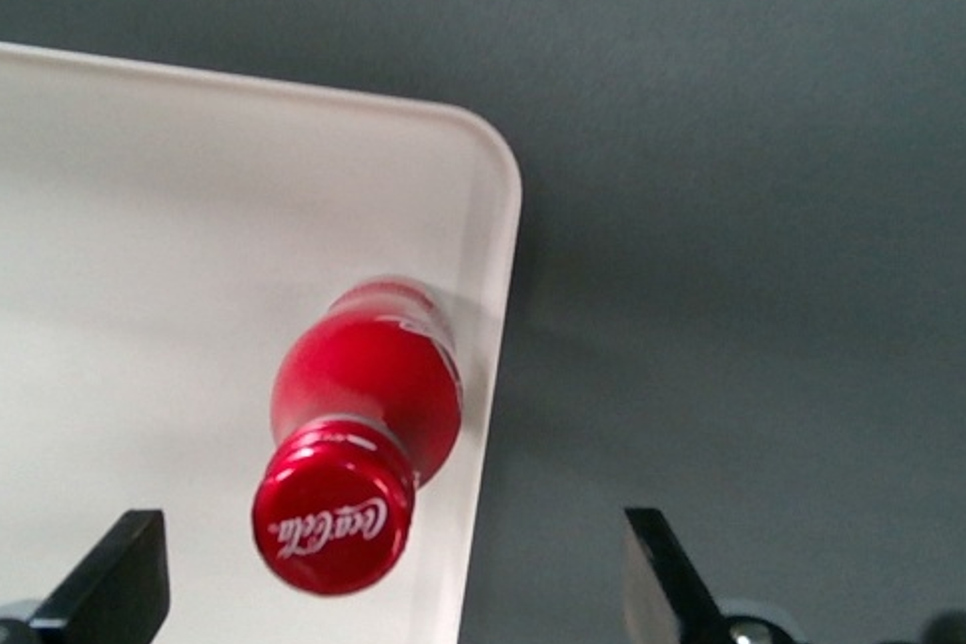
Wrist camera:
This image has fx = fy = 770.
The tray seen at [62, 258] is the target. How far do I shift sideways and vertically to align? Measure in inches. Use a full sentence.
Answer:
Depth aside, aligning with the tray needs a move of 5.3 in left and 1.4 in up.
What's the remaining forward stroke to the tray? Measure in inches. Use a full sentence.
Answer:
Along where the gripper points, the separation between its tips and the tray is 5.8 in.
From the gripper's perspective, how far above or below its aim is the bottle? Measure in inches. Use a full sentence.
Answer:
The up/down offset of the bottle from the tool axis, in the gripper's frame, is 0.8 in up.
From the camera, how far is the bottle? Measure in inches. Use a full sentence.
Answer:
The bottle sits 5.8 in from the camera.
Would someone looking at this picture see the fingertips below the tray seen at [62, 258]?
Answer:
Yes.
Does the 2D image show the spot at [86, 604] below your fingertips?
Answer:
Yes.
